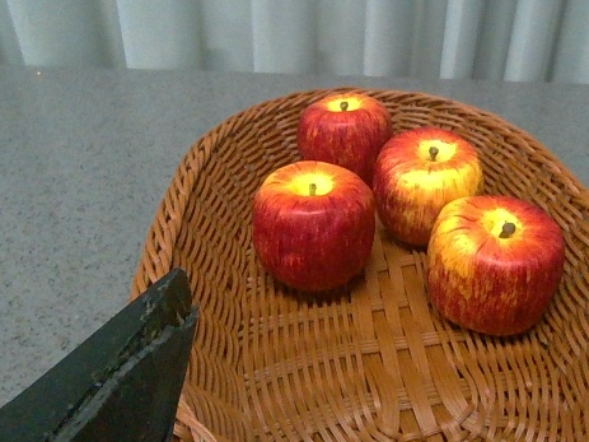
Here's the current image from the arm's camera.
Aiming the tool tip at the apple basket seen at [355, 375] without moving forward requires 0.5 cm to the left and 14.3 cm down.
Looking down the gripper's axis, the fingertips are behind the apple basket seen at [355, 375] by 8.7 cm.
